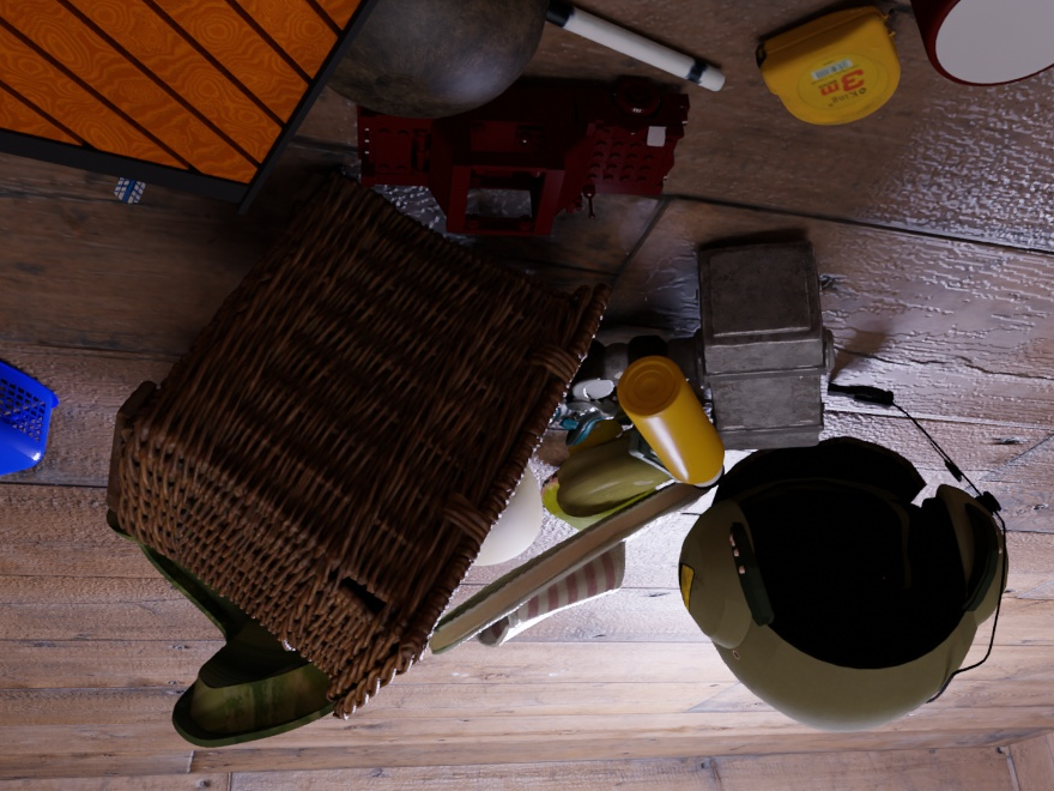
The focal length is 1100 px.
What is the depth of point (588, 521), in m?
0.999
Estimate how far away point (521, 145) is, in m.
0.540
